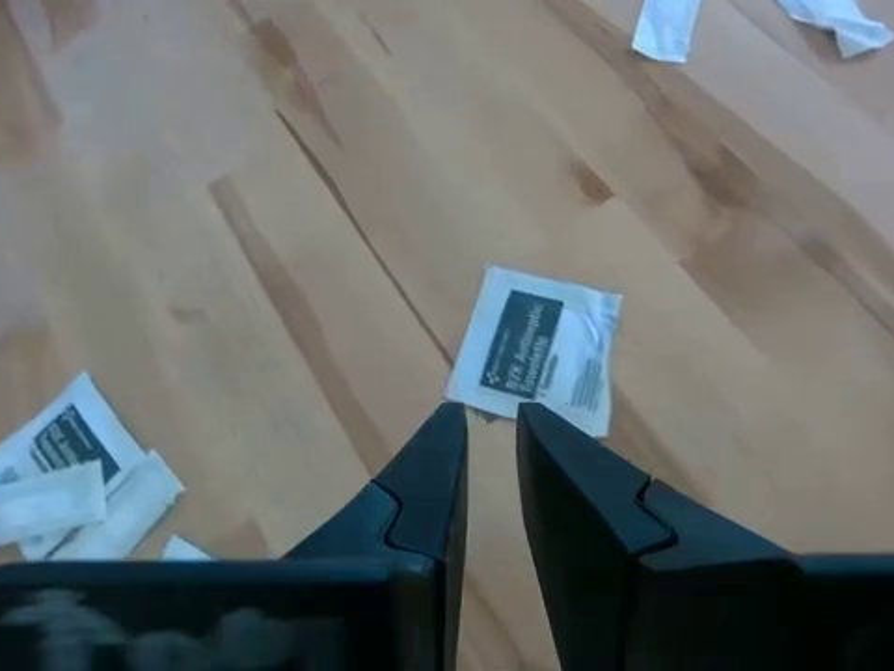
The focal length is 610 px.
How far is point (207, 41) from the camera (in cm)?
28.7
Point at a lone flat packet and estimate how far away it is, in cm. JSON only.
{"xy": [539, 355], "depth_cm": 21.0}
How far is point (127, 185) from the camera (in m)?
0.269
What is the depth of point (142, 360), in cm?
24.0
